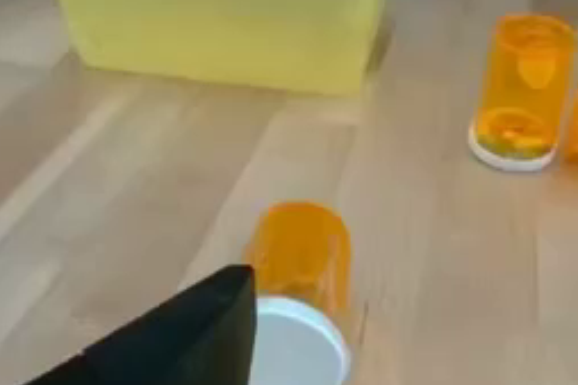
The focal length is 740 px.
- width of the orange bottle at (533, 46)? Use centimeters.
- About 4.2 centimeters
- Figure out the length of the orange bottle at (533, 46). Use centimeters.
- About 8.1 centimeters
